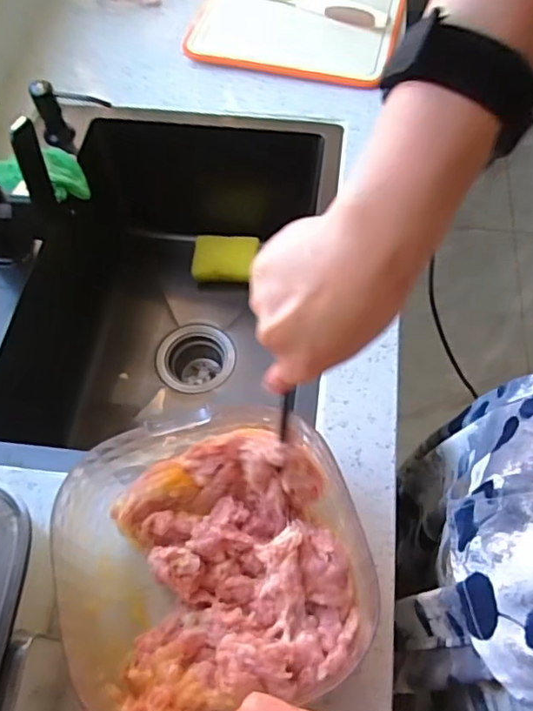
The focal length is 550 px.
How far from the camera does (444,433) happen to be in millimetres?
547

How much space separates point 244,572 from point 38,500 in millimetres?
190

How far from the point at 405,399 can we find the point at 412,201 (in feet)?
3.402

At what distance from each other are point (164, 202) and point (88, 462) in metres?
0.492

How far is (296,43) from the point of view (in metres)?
0.792

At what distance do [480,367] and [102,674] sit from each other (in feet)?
3.659

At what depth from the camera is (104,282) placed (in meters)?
0.881

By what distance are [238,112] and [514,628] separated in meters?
0.621

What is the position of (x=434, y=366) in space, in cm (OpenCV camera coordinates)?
(36.9, 3.2, 120.8)

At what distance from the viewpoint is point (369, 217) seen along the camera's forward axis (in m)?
0.251

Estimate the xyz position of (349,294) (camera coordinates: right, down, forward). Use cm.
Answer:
(3.9, -2.7, 26.5)

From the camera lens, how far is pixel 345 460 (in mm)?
476

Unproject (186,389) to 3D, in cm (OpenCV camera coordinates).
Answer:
(-10.4, 4.9, 72.3)

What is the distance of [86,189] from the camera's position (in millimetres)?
653

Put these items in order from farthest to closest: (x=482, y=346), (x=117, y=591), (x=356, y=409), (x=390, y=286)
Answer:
(x=482, y=346) > (x=356, y=409) > (x=117, y=591) > (x=390, y=286)

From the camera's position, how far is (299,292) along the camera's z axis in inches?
10.84

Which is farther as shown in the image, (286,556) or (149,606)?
(149,606)

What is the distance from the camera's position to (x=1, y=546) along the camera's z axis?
1.120 feet

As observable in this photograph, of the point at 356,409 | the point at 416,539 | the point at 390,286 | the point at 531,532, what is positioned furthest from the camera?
the point at 416,539

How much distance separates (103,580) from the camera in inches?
15.97

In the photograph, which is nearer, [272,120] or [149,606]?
[149,606]

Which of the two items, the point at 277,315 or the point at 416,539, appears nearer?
the point at 277,315

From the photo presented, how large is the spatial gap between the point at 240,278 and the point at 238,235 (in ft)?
0.205
